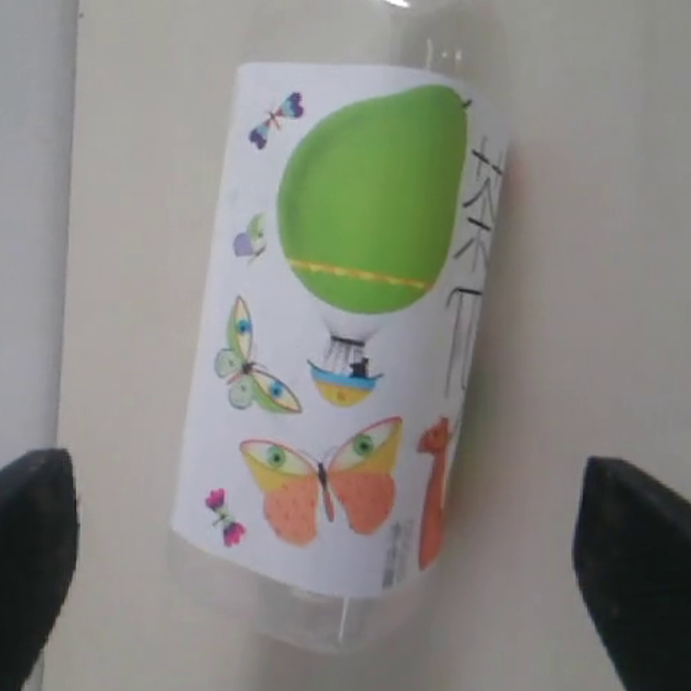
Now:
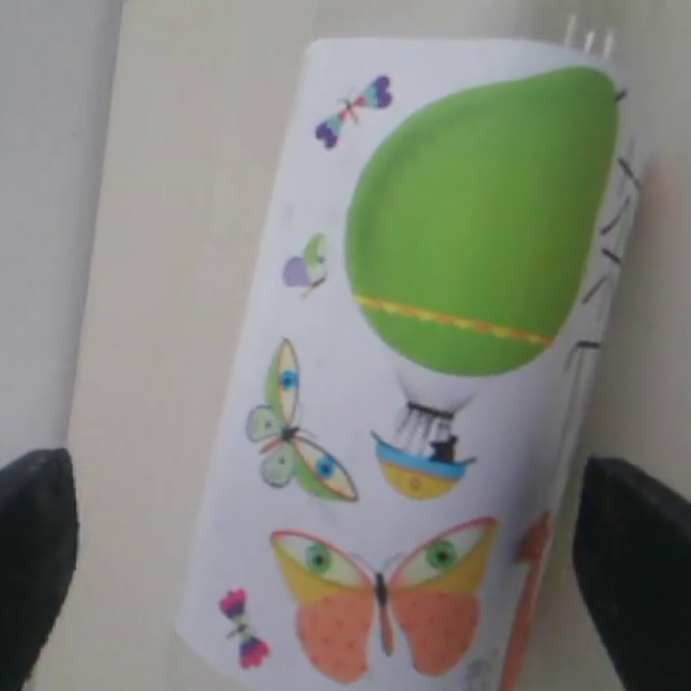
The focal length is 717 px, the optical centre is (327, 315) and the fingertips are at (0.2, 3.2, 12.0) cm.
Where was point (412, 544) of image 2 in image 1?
[342, 439]
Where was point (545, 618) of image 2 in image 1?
[458, 507]
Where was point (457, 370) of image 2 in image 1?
[365, 310]
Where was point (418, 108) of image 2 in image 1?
[323, 117]
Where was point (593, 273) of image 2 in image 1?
[461, 236]
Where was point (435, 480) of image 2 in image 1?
[355, 391]
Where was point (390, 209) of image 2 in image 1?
[308, 193]
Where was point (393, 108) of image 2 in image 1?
[305, 118]
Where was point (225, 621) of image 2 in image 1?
[210, 513]
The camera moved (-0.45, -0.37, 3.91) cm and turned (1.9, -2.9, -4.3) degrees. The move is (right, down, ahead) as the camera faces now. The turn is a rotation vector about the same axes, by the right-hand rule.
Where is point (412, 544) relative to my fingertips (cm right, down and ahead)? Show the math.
Same point in image 1: (342, 439)
Lens distortion: small
Corrected for the turn = (342, 439) rotated by (-1.9, 2.9, 4.3) degrees = (368, 466)
Disparity in y = 466 - 544 = -78 px
Pixels from centre = 466 - 315 = 151 px
Depth = (focal length * move down - pixels from centre * move ahead) / disparity = (717 * (-0.37) - 151 * 3.91) / (-78) = (-265.29 - 590.41) / (-78) = -855.7 / (-78) = 11.0 cm
Right of the camera = (x - centre x) * depth / focal length = (412 - 327) * 11.0 / 717 = 1.3 cm
Down from the camera = (y - centre y) * depth / focal length = (544 - 315) * 11.0 / 717 = 3.5 cm
From the fingertips = (right, down, depth) - fingertips = (1.3, 3.5, 11.0) - (0.2, 3.2, 12.0) = (1.1, 0.3, -1.0) cm
Between the fingers? yes
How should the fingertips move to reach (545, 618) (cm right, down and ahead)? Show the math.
Same point in image 1: (458, 507)
Lens distortion: small
Corrected for the turn = (458, 507) rotated by (-1.9, 2.9, 4.3) degrees = (481, 546)
Disparity in y = 546 - 618 = -72 px
Pixels from centre = 546 - 315 = 231 px
Depth = (focal length * move down - pixels from centre * move ahead) / disparity = (717 * (-0.37) - 231 * 3.91) / (-72) = (-265.29 - 903.21) / (-72) = -1168.5 / (-72) = 16.2 cm
Right of the camera = (x - centre x) * depth / focal length = (545 - 327) * 16.2 / 717 = 4.9 cm
Down from the camera = (y - centre y) * depth / focal length = (618 - 315) * 16.2 / 717 = 6.8 cm
From the fingertips = (right, down, depth) - fingertips = (4.9, 6.8, 16.2) - (0.2, 3.2, 12.0) = (4.7, 3.6, 4.2) cm
Between the fingers? no
